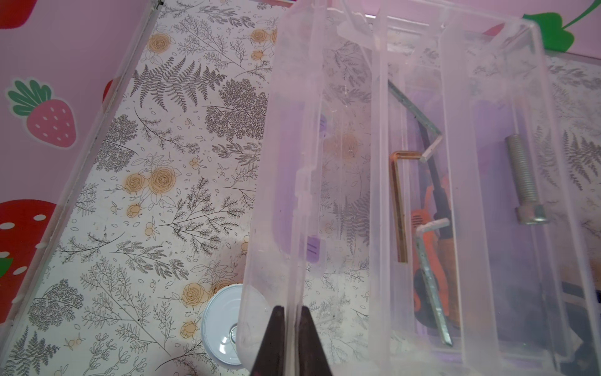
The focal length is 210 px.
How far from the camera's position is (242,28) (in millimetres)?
381

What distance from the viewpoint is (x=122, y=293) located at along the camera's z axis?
0.283 m

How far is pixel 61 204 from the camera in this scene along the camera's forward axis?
0.350 meters

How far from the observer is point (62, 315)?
27.7 cm

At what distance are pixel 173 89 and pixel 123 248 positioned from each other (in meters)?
0.246

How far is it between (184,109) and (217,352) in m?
0.327

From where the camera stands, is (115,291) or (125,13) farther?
(125,13)

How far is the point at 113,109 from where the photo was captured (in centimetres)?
34.5

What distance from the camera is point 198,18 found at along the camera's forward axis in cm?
38.7

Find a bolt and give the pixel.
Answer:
(525,182)

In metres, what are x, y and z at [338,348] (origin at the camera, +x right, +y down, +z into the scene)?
(0.058, 0.178, 0.264)

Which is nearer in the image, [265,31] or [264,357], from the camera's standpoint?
[264,357]

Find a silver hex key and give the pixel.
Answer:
(432, 277)

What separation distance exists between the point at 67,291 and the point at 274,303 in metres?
0.323

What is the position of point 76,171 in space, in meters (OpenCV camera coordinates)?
(-0.366, -0.041, 0.356)

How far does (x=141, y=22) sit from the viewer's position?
1.370ft

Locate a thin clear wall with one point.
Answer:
[301, 194]

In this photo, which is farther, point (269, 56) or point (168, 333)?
point (269, 56)

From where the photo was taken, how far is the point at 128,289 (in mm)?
284

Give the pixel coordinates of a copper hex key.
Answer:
(400,208)

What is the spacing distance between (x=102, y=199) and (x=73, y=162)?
124 mm
